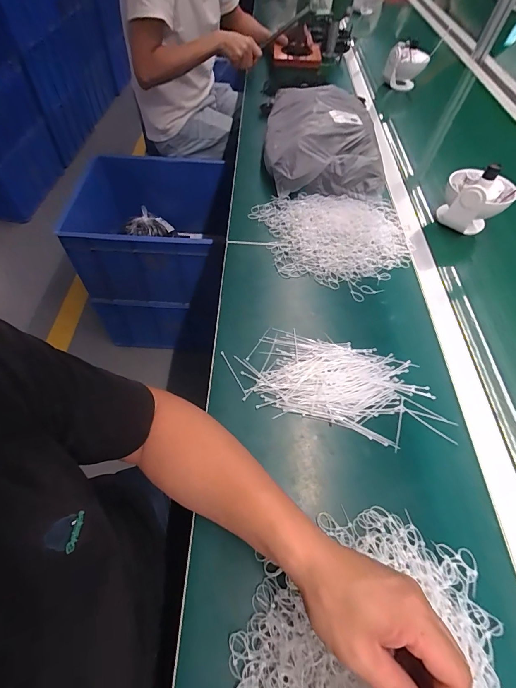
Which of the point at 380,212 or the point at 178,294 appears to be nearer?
the point at 380,212

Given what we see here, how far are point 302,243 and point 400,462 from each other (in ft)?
1.320

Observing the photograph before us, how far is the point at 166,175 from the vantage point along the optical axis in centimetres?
110.2

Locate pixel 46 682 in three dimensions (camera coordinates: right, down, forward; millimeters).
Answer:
(-147, 233, 217)

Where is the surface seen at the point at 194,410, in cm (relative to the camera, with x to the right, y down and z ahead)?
(-7.5, 7.6, 37.3)

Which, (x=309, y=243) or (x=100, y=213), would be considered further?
(x=100, y=213)

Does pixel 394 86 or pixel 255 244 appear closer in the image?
pixel 255 244

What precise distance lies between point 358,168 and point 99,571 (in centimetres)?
78.6

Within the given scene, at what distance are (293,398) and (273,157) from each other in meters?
0.543

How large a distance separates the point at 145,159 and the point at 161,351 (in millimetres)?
693

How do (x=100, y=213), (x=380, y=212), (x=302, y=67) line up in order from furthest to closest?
(x=100, y=213) → (x=302, y=67) → (x=380, y=212)

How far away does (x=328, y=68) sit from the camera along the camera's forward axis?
1.090m

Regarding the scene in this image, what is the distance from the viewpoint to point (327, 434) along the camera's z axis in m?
0.435

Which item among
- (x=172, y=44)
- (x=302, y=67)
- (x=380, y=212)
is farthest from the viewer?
(x=302, y=67)

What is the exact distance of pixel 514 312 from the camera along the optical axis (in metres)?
0.679

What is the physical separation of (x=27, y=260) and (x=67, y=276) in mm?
219

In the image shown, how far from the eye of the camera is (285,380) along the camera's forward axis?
465 millimetres

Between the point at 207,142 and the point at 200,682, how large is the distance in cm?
137.8

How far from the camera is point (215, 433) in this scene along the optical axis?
0.357 metres

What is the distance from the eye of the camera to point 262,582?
13.37 inches

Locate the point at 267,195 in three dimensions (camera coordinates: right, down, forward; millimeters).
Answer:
(17, -320, 702)

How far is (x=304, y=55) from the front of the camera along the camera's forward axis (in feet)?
3.537

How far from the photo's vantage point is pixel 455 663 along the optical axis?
0.229 meters
